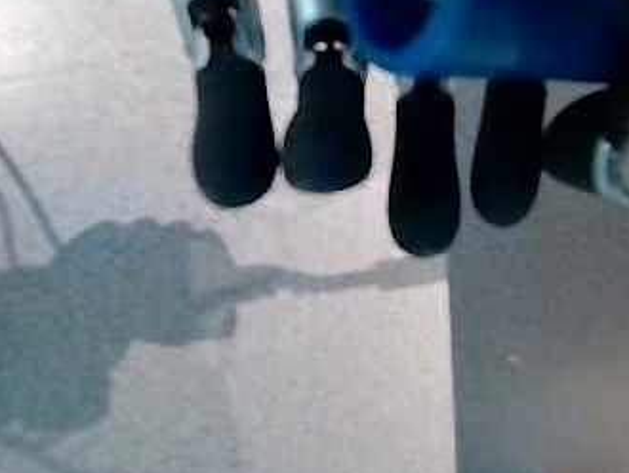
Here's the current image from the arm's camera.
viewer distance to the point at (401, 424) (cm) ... 47
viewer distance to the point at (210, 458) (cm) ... 41
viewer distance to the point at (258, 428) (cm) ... 42
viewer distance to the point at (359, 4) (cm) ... 9
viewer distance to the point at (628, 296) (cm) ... 58
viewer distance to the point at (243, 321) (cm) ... 41
